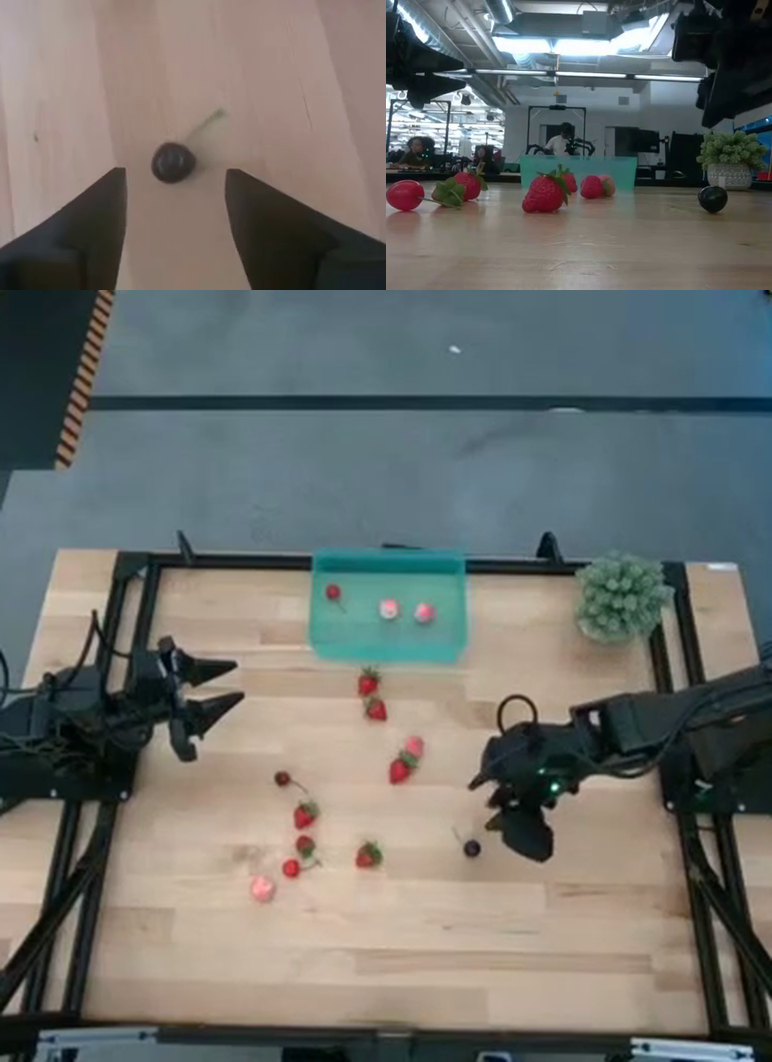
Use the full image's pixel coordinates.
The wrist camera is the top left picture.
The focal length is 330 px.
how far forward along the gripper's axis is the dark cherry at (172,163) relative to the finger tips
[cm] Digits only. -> 7.6
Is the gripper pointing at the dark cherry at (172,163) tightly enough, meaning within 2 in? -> Yes
